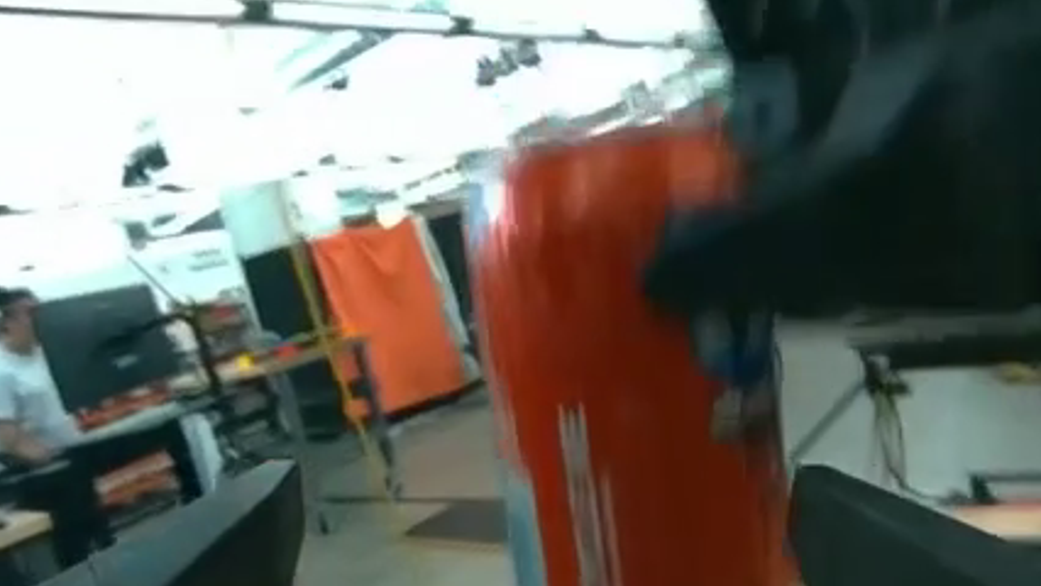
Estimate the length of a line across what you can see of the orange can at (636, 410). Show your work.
Real span ≈ 5.9 cm
Opposite edges: (500, 430), (776, 391)
Span in pixels = √((776 - 500)² + (430 - 391)²) = 279 px
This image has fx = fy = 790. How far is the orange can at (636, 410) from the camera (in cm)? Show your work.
Depth = focal length · real span / span in pixels = 790 · 5.9 / 279 = 16.7 cm
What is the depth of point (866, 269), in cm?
15.7
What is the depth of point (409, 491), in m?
4.691
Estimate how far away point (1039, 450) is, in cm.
268.2
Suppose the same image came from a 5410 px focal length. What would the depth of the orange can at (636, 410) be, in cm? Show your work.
Depth = focal length · real span / span in pixels = 5410 · 5.9 / 279 = 114.4 cm
